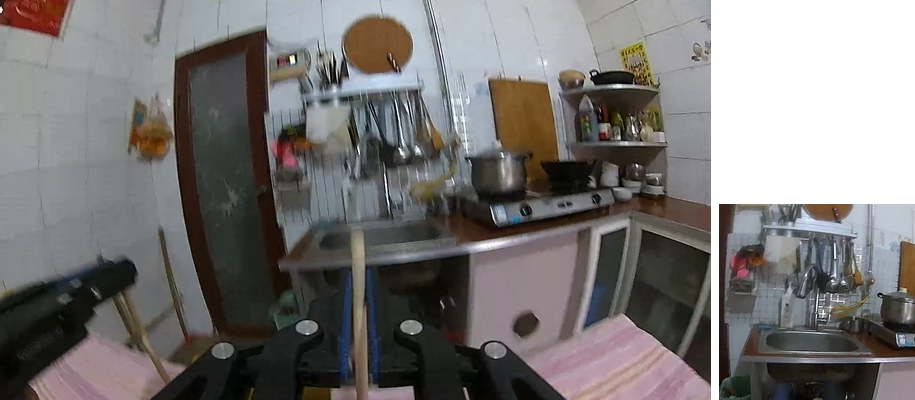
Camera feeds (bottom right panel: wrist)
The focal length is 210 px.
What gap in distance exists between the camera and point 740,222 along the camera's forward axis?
125.0cm

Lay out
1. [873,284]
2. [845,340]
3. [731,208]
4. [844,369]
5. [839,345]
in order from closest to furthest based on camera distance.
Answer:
1. [844,369]
2. [839,345]
3. [845,340]
4. [731,208]
5. [873,284]

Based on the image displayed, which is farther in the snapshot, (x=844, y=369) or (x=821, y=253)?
(x=821, y=253)

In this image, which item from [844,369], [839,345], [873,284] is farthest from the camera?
[873,284]

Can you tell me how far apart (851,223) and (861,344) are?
2.756 feet

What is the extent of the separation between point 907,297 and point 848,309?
0.43m

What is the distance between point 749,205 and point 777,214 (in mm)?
192

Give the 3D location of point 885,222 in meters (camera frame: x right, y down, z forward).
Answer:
(0.512, -0.610, 1.457)

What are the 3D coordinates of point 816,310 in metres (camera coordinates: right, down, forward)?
(-0.005, 0.052, 1.319)

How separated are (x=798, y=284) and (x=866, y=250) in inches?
22.64

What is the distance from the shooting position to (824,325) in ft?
4.46

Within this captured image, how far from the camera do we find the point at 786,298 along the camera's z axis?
1.31m

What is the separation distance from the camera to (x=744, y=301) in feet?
4.27

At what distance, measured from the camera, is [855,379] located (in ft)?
3.45

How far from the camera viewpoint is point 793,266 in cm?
125.3

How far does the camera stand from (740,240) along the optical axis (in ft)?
4.13

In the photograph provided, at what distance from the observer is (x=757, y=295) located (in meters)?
1.31

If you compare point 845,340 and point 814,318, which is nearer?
point 845,340

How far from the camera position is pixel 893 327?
1130mm

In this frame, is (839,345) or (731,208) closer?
(839,345)

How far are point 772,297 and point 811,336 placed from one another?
38.6 centimetres

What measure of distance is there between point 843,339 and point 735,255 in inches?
32.70

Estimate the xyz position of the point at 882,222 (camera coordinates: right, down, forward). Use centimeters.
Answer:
(48.9, -61.0, 145.1)
